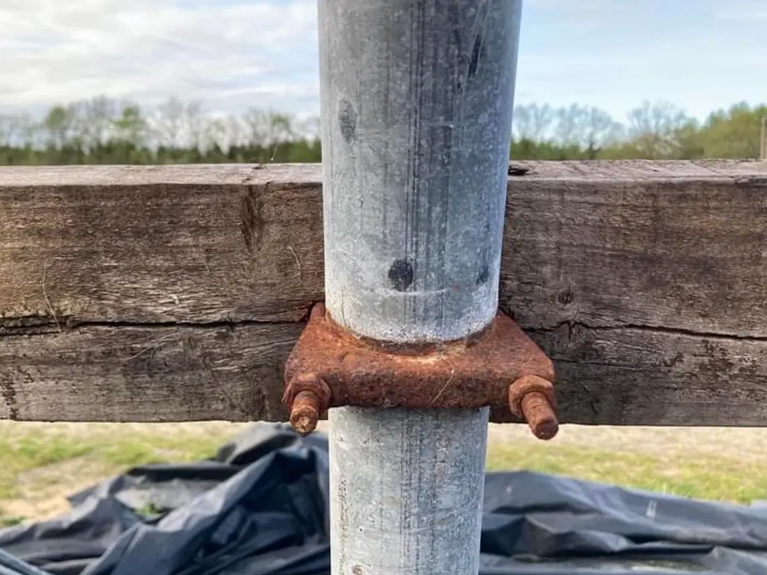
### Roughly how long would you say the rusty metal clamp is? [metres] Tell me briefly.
0.099 meters end to end.

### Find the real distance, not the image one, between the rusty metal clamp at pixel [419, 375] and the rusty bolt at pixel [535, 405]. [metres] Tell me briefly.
approx 0.044 meters

